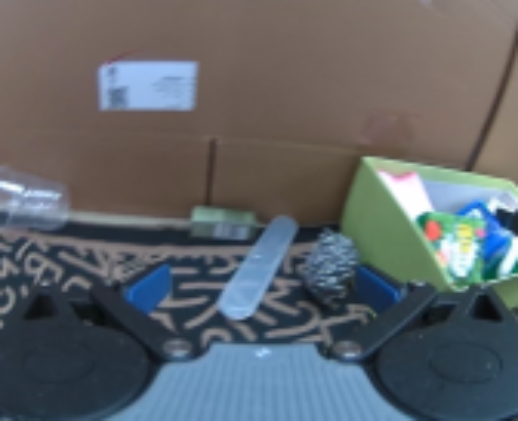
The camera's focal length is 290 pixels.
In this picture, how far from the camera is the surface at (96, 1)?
142 mm

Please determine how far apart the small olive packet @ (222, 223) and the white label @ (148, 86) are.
137 mm

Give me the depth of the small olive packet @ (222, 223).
263 mm

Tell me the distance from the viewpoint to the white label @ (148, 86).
195 mm

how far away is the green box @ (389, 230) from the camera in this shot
218 mm

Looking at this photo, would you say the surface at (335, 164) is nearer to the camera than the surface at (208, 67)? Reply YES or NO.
NO

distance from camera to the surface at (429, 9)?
178 mm

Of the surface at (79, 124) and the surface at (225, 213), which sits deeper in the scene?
The surface at (225, 213)

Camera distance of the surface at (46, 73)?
165 mm

